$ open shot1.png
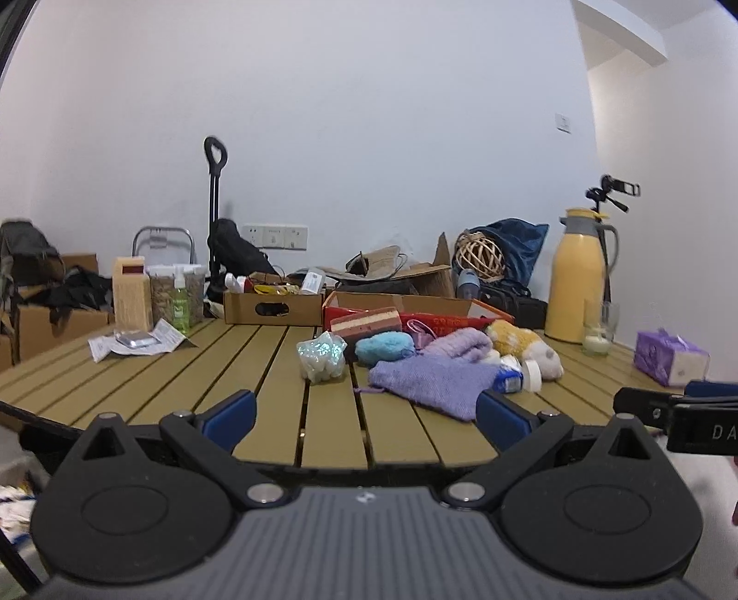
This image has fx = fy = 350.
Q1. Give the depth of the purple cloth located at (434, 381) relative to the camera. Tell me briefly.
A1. Maybe 0.37 m.

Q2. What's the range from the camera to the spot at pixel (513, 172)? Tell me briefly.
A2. It's roughly 1.33 m from the lens.

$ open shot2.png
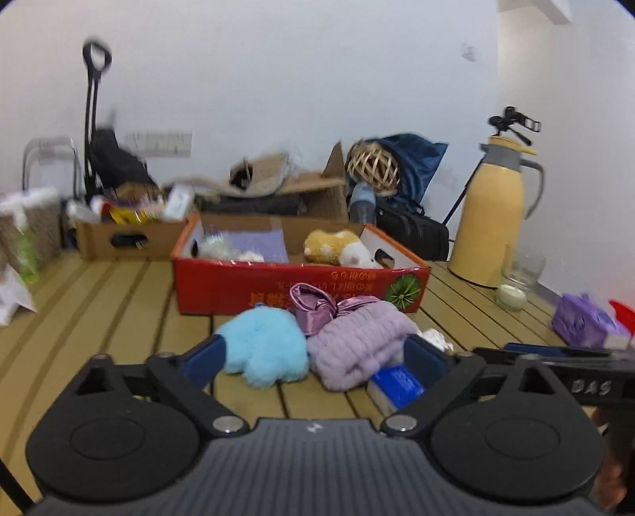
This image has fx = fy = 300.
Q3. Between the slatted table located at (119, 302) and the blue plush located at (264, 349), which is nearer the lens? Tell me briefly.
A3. Closer: the blue plush

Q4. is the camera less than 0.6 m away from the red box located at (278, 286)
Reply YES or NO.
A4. YES

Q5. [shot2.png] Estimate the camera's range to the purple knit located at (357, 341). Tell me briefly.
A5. Depth: 0.25 m.

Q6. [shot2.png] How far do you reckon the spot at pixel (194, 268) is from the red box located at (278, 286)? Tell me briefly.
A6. I'd say 0.10 m.

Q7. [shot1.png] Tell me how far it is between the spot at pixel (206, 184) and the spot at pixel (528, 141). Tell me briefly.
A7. Best guess: 1.40 m.

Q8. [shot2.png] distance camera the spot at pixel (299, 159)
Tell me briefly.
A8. The camera is 0.99 m from the spot at pixel (299, 159).

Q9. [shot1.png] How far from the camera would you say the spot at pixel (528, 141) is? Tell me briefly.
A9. The spot at pixel (528, 141) sits about 1.31 m away.

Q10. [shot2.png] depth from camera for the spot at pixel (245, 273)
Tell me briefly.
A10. Maybe 0.32 m.

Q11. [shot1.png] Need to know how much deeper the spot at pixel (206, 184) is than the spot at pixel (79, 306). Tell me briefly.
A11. Around 0.52 m, I think.

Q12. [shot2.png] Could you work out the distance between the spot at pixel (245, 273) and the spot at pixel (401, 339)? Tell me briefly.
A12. Estimated: 0.18 m.

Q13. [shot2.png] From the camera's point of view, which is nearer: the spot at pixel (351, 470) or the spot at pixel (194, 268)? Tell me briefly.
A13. The spot at pixel (351, 470) is closer to the camera.

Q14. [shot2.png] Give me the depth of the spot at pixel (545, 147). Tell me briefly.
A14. The spot at pixel (545, 147) sits about 1.43 m away.

